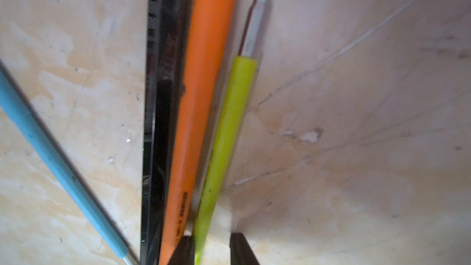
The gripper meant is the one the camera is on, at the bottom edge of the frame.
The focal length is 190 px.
How far does the blue key at (32,131) sit to either side of the jaws? Use meters.

0.078 to the left

Give the straight-line distance between the green key at (225,138) and the tool tip. Use meters. Number only.

0.058

How far does the arm still need to advance before the fingertips are even with the blue key at (32,131)? Use meters. Number only.

0.014

How far should the hand move laterally to line up with the black key at (162,120)? Use meters.

0.017 to the left

In this image, how far are the gripper's fingertips from the orange key at (200,91)? Use meters. Number only.

0.074

in my own camera frame should I move up or down so I'm pointing straight at the black key at (162,120)

up

